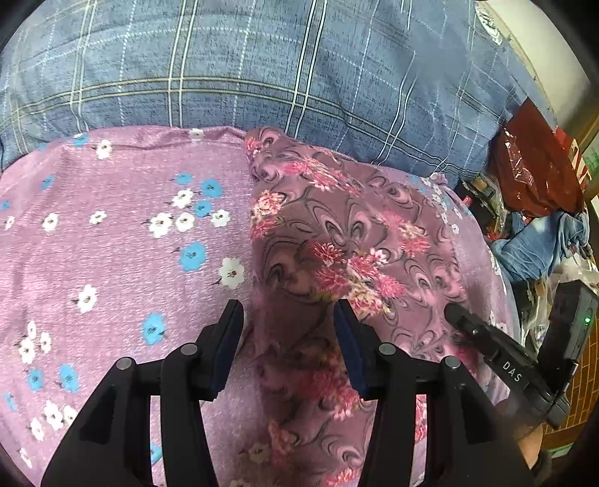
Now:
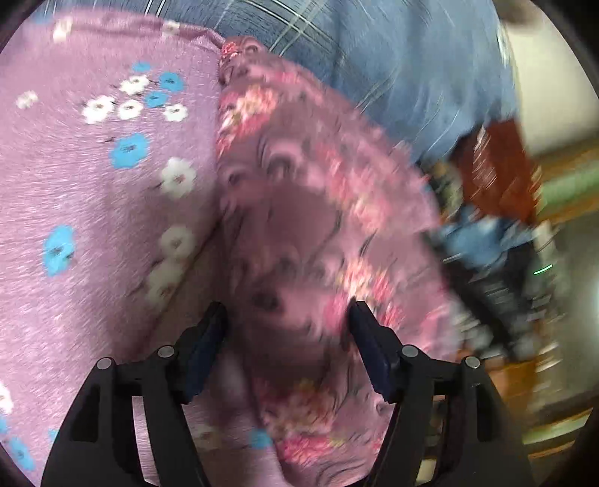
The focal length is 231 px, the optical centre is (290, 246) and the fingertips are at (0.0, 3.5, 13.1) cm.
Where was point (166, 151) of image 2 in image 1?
[219, 253]
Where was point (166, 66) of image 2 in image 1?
[204, 173]
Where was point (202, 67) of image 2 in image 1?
[233, 166]
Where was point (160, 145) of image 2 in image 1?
[214, 249]
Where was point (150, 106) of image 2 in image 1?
[199, 216]
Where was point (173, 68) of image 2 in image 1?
[210, 175]
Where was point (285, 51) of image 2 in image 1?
[299, 128]
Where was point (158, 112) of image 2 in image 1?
[207, 221]
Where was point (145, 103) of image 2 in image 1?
[195, 214]
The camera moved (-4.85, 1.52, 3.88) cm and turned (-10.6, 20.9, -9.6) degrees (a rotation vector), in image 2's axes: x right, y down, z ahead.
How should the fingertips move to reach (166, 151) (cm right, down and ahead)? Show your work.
Match in image 1: (219, 253)
Lens distortion: too large to triangulate
Estimated depth ≈ 11.4 cm
Right of the camera ≈ -7.3 cm
Down from the camera ≈ -5.6 cm
Offset = (right, down, depth) - fingertips = (-7.3, -5.6, 11.4) - (0.0, 3.5, 13.1) = (-7.3, -9.1, -1.7) cm
Between the fingers? no
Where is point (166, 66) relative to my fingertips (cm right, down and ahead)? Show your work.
Match in image 1: (204, 173)
Lens distortion: too large to triangulate
Estimated depth ≈ 12.5 cm
Right of the camera ≈ -10.1 cm
Down from the camera ≈ -14.8 cm
Offset = (right, down, depth) - fingertips = (-10.1, -14.8, 12.5) - (0.0, 3.5, 13.1) = (-10.1, -18.3, -0.6) cm
Between the fingers? no
